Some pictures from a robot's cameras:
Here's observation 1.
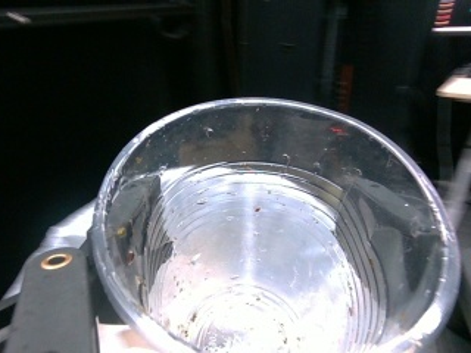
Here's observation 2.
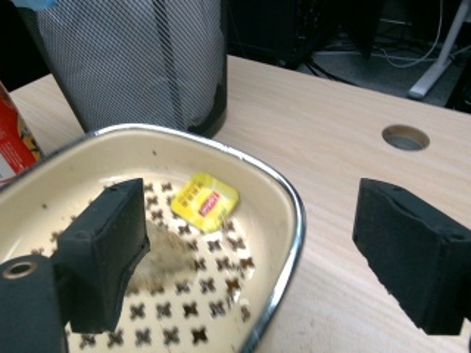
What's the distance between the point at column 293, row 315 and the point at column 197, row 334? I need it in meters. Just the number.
0.13
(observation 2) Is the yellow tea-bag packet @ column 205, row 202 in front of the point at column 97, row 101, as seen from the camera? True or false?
True.
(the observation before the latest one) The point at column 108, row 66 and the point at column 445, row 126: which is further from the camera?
point at column 445, row 126
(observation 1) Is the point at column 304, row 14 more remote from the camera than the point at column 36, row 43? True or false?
True.
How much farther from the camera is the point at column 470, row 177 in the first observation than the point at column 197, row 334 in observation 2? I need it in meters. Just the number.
1.56
